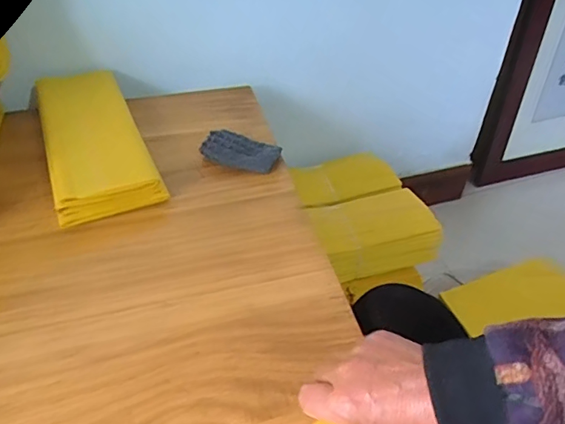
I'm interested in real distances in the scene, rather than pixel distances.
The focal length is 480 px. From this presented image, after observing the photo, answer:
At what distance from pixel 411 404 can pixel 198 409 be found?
18.8 centimetres

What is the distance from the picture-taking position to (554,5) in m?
0.96

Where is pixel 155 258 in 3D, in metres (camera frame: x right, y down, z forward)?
(-0.144, 0.053, 0.547)

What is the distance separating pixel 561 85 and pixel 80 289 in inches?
50.43

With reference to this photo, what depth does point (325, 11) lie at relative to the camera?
3.551 feet

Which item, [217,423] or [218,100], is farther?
[218,100]

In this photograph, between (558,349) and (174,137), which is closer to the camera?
(558,349)

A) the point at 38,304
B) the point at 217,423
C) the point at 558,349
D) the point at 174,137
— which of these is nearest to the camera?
the point at 558,349

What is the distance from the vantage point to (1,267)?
0.54 m

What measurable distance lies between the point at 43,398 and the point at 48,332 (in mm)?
68

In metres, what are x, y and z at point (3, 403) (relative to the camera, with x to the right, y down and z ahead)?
(-0.242, 0.166, 0.419)

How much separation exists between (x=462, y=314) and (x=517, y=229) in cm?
71.8

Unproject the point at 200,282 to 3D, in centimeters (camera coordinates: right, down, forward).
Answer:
(-8.9, 7.7, 52.4)

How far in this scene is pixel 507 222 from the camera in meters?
1.51

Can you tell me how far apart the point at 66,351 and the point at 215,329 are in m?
0.14

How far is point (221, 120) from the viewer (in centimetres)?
75.1

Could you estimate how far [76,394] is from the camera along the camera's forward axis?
0.43 metres

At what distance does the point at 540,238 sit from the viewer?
159.8 centimetres

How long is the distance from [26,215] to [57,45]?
33.8 centimetres

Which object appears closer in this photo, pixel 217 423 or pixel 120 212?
pixel 217 423

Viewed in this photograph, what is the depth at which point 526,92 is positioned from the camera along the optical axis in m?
1.26

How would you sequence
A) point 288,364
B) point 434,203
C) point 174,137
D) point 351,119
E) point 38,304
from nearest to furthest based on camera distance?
point 288,364
point 38,304
point 174,137
point 351,119
point 434,203

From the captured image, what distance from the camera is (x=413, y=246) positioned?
2.847 ft
